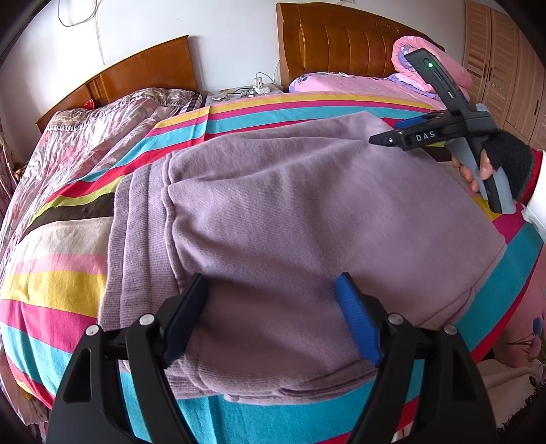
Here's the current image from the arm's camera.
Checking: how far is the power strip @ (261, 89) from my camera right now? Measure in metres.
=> 1.102
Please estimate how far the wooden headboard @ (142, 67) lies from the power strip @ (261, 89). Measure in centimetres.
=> 86.4
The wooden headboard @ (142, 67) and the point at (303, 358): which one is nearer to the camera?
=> point at (303, 358)
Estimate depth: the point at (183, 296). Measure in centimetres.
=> 8.4
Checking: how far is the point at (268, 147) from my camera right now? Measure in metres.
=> 0.169
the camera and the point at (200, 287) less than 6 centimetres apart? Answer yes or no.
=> No
